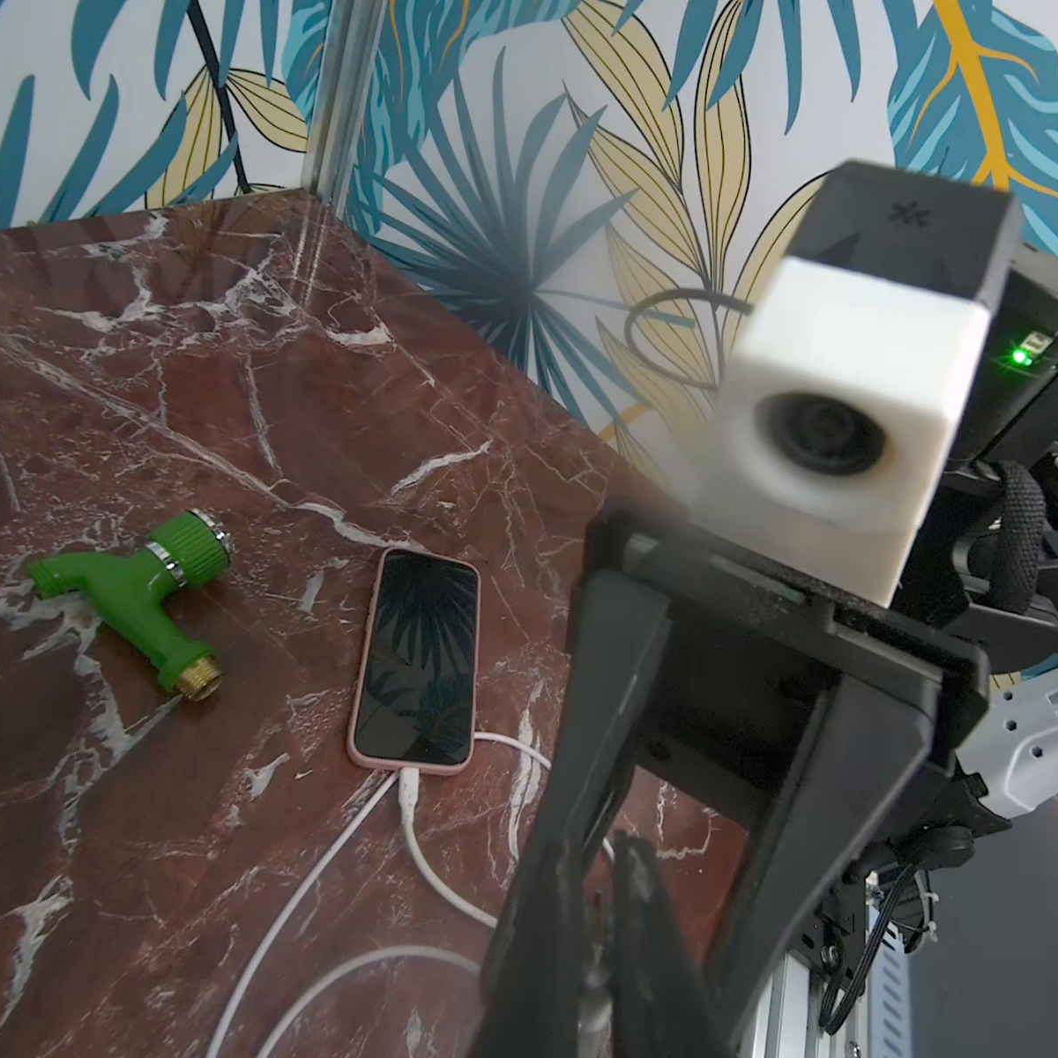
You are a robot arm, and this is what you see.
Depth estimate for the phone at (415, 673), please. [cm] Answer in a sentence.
The distance from the camera to the phone at (415, 673) is 38.6 cm.

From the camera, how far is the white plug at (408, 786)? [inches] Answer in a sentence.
The z-distance from the camera to the white plug at (408, 786) is 13.5 in.

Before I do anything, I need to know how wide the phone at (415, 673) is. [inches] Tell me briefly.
The true width of the phone at (415, 673) is 2.9 in.

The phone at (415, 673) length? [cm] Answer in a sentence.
Measured along its longest side, the phone at (415, 673) is about 15.0 cm.

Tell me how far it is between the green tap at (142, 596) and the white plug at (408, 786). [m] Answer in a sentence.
The vector from the green tap at (142, 596) to the white plug at (408, 786) has a length of 0.174 m.

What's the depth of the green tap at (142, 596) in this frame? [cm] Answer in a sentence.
The estimated depth of the green tap at (142, 596) from the camera is 31.7 cm.

